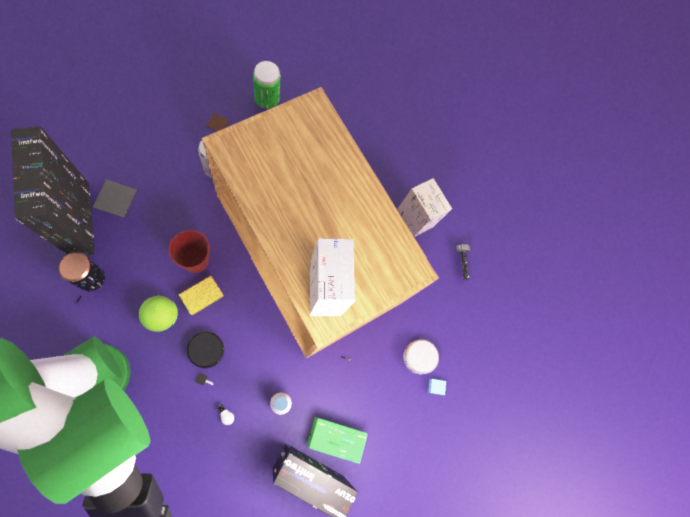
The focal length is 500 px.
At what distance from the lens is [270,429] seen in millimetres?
1201

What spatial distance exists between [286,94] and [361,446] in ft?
3.153

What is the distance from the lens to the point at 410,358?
125.8 cm

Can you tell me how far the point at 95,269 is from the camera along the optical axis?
1160mm

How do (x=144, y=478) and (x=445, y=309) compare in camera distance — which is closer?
(x=144, y=478)

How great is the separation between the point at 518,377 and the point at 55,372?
41.64 inches

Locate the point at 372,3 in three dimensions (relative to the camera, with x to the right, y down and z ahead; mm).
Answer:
(86, -795, 1559)

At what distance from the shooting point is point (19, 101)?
1314 mm

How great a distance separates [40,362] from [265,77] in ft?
2.798

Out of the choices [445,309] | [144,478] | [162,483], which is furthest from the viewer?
[445,309]

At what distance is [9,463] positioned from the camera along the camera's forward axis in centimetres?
110.4

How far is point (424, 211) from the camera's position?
1.247m

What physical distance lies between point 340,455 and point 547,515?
547 millimetres

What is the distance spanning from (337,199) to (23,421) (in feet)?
2.141

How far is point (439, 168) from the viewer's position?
1.446 meters

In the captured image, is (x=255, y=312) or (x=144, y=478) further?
(x=255, y=312)

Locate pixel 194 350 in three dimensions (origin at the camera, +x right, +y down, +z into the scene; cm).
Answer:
(-35.5, 21.6, 118.8)

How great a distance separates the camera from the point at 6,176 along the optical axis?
4.133ft

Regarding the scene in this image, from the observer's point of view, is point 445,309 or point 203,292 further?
point 445,309

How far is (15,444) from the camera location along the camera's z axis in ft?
1.976

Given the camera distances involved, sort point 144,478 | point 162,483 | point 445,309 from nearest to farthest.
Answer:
point 144,478 < point 162,483 < point 445,309

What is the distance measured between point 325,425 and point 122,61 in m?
1.114

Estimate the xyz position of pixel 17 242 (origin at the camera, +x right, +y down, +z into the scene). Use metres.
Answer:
(-0.799, -0.038, 1.223)
